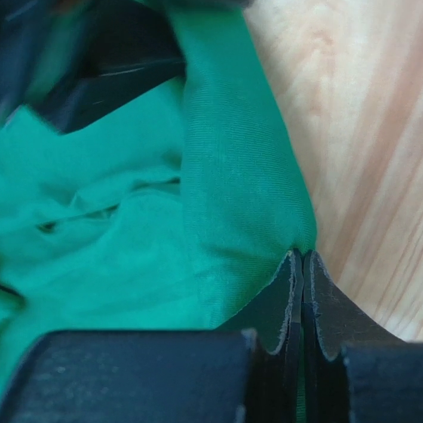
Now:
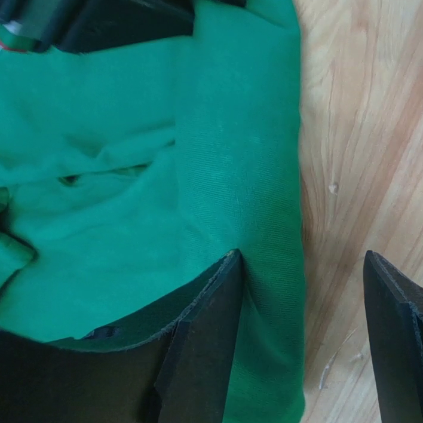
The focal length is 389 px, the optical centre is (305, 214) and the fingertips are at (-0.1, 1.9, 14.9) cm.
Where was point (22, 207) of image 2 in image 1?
[5, 256]
